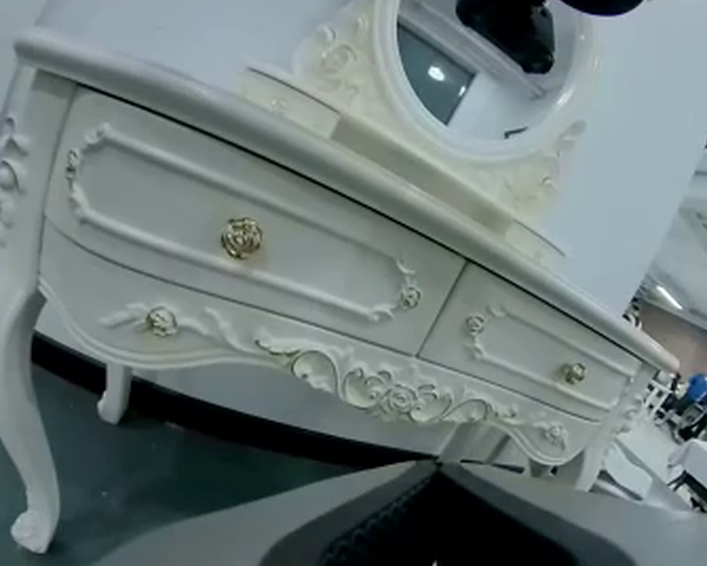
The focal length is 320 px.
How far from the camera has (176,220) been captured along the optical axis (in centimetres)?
24.7

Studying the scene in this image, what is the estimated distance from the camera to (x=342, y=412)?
0.853m

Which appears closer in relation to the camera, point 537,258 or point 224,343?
point 224,343

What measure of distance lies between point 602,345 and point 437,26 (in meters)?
0.697

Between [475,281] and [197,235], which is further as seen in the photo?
[475,281]

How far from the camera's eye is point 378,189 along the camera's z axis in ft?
0.840

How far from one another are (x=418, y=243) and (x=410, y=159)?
0.299 m

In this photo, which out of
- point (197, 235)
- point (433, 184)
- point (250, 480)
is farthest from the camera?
point (250, 480)

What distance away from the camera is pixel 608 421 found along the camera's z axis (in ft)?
1.333

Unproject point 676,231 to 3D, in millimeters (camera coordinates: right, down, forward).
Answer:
(3790, -733, 2586)

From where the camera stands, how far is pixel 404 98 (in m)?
0.584

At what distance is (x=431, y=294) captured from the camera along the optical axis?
0.311 metres

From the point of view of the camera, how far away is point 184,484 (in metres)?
0.668

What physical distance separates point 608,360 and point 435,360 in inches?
9.83

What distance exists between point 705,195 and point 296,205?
360.2cm

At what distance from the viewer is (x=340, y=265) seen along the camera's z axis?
0.946 ft

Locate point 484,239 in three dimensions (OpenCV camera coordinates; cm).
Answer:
(11.9, -4.2, 27.7)

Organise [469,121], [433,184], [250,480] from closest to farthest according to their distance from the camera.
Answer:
[433,184]
[469,121]
[250,480]

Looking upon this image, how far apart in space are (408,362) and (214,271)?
8.20 inches

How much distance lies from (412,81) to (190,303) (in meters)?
0.596

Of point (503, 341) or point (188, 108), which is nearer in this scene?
point (188, 108)

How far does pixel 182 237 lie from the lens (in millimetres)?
252

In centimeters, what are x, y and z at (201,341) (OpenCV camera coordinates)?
(-13.9, 5.0, 28.7)
